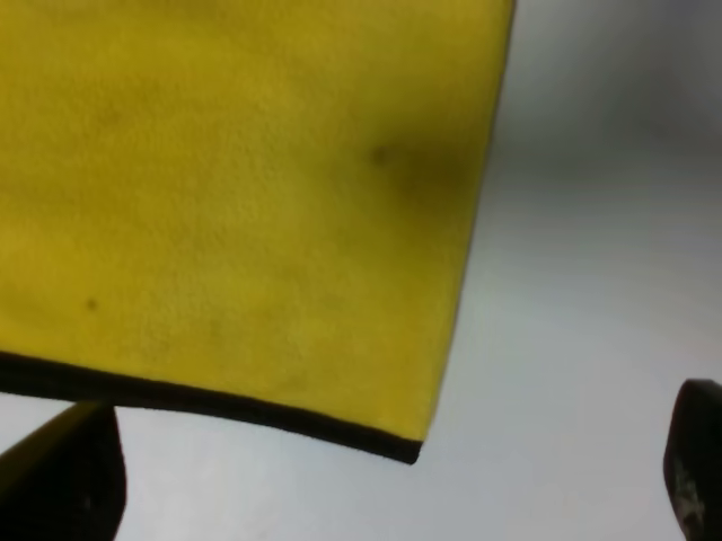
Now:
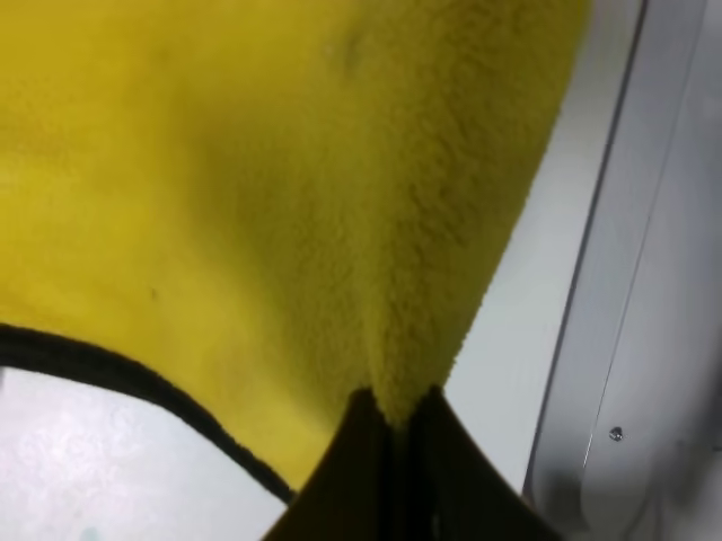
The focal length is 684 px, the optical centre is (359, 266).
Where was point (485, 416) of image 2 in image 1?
[657, 510]
